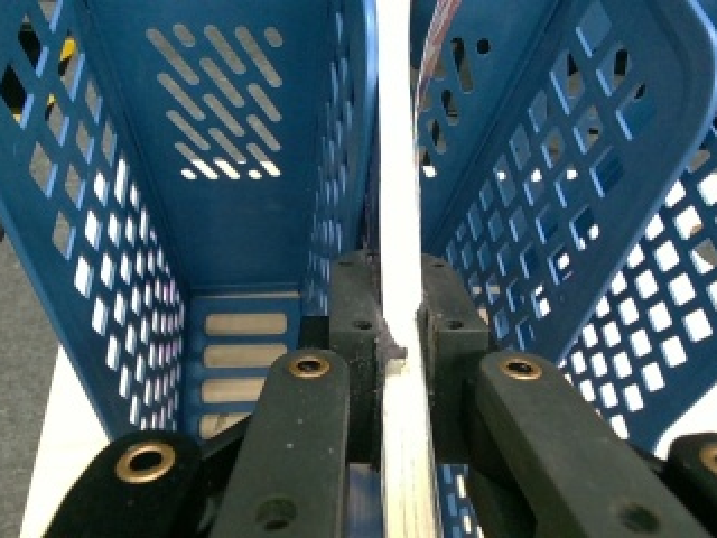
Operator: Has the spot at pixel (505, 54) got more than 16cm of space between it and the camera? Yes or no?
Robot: yes
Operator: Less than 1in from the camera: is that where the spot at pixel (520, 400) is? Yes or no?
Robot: no
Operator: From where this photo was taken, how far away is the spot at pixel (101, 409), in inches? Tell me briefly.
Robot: The range from the camera to the spot at pixel (101, 409) is 6.7in.
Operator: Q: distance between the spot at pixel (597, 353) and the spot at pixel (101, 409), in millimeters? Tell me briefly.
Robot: distance from the spot at pixel (597, 353) to the spot at pixel (101, 409) is roughly 262mm
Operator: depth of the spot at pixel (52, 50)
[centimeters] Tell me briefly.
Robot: The spot at pixel (52, 50) has a depth from the camera of 13.4cm.
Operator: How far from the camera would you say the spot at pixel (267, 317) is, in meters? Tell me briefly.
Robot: Seen from the camera, the spot at pixel (267, 317) lies at a depth of 0.362m.
